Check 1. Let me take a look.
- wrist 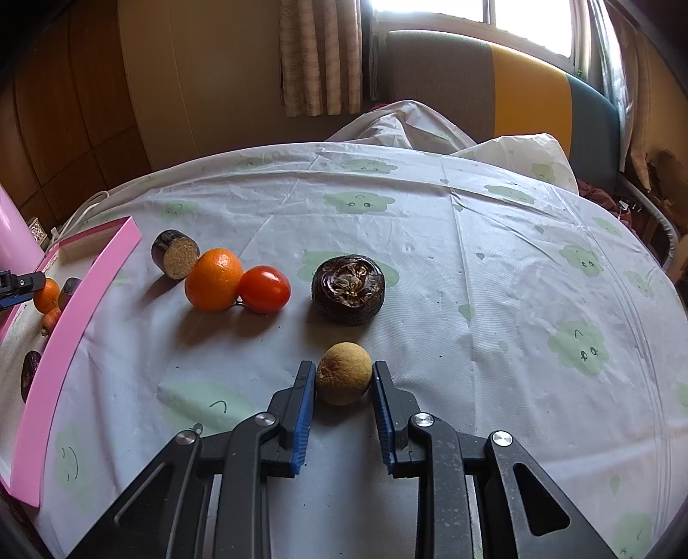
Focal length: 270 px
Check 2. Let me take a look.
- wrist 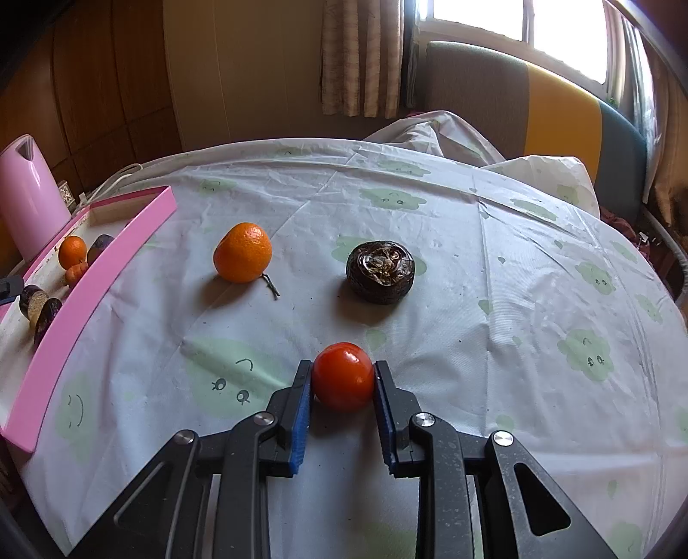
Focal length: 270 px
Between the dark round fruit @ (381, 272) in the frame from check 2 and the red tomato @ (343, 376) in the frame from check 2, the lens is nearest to the red tomato.
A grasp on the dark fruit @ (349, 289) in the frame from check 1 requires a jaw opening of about 4.0 cm.
